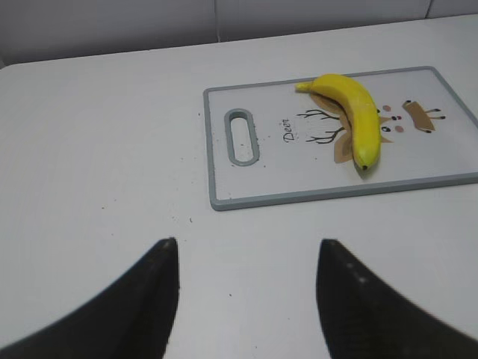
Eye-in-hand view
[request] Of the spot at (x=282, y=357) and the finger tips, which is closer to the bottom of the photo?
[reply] The spot at (x=282, y=357) is closer to the bottom edge than the finger tips.
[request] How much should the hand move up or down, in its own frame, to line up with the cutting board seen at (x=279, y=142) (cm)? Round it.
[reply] For the arm to point straight at the cutting board seen at (x=279, y=142), its up/down shift in the tool frame is 6 centimetres down.
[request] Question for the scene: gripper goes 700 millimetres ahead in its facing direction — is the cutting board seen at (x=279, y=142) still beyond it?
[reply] no
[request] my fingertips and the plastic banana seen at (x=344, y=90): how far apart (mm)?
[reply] About 422 millimetres from the plastic banana seen at (x=344, y=90).
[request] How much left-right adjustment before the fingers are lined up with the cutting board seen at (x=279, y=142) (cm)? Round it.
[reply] My estimate is 5 centimetres to the right.
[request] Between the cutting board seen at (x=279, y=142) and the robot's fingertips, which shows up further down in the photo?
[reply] In the photo, the robot's fingertips appear further down.
